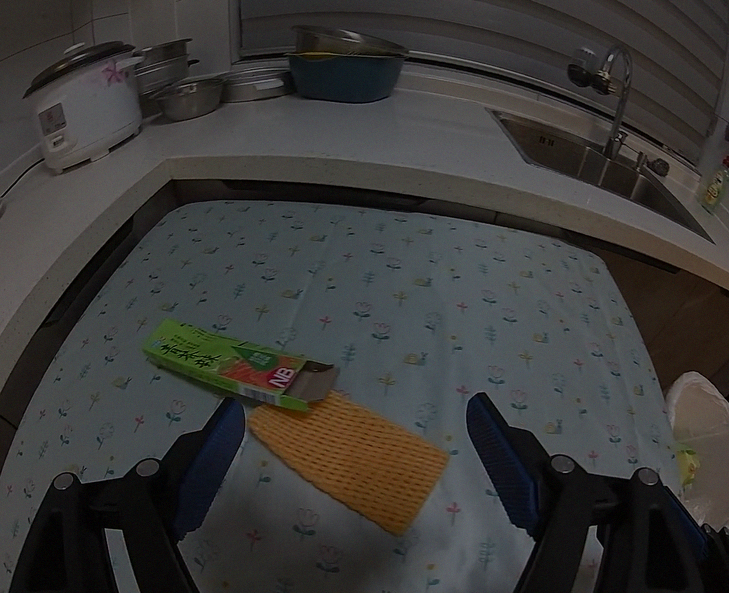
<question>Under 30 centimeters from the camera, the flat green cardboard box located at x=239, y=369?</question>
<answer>Yep.</answer>
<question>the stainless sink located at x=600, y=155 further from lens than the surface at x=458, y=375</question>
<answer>Yep.</answer>
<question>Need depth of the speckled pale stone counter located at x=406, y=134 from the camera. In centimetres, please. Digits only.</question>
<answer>49.2</answer>
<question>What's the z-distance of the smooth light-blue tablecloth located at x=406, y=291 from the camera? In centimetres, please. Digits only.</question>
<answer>33.7</answer>
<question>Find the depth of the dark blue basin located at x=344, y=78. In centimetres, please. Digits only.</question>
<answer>58.2</answer>
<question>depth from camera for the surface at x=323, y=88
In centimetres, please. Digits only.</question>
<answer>61.3</answer>
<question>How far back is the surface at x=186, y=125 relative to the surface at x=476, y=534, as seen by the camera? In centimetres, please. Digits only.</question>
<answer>36.6</answer>
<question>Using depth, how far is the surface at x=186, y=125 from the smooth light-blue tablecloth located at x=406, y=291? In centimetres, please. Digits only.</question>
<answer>56.7</answer>
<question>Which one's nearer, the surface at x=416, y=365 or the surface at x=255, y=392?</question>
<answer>surface at x=255, y=392</answer>
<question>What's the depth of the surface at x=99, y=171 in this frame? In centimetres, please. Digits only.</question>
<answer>40.5</answer>
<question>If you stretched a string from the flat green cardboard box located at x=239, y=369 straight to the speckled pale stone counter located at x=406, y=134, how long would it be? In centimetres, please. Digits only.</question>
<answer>44.2</answer>
